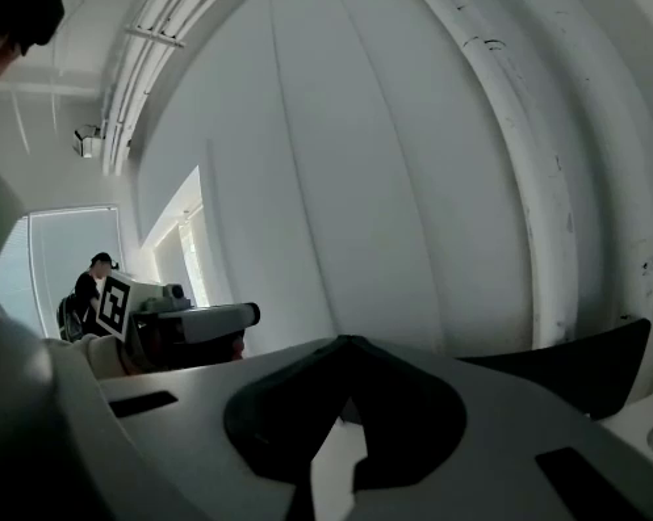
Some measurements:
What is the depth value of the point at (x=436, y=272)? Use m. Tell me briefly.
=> In this image, the depth of the point at (x=436, y=272) is roughly 0.401 meters.
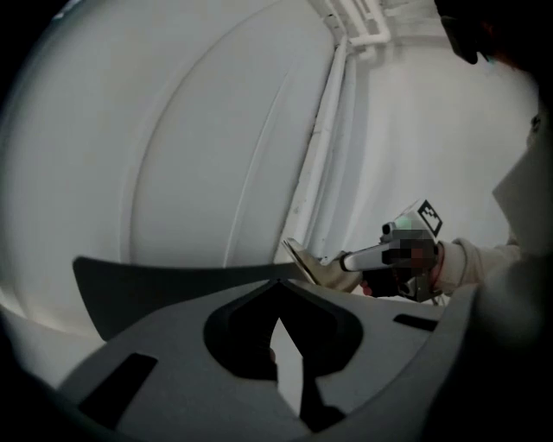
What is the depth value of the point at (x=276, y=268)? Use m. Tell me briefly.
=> In this image, the depth of the point at (x=276, y=268) is roughly 0.392 meters.
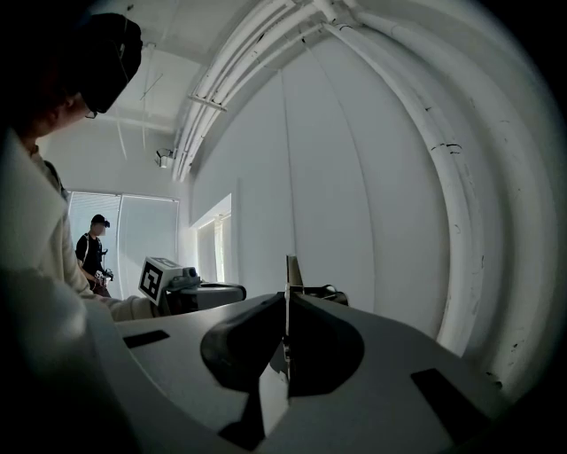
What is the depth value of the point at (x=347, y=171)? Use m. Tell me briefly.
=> In this image, the depth of the point at (x=347, y=171) is roughly 0.404 meters.
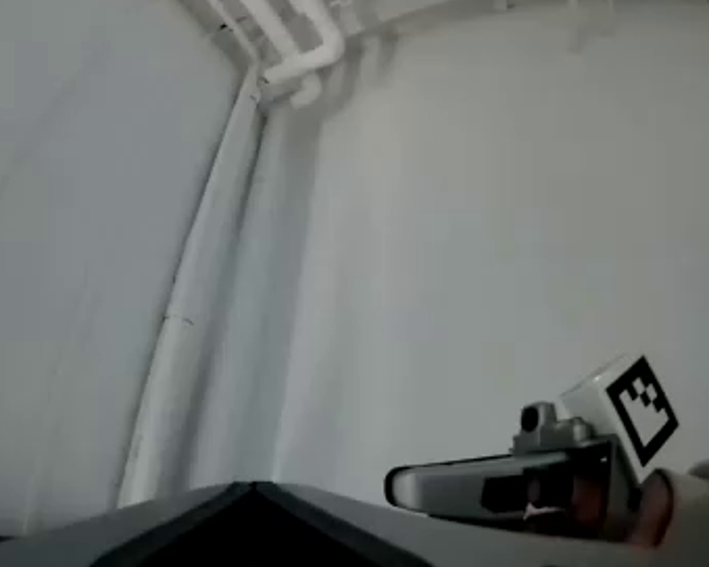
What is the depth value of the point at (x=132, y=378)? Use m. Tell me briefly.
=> In this image, the depth of the point at (x=132, y=378) is roughly 0.637 meters.
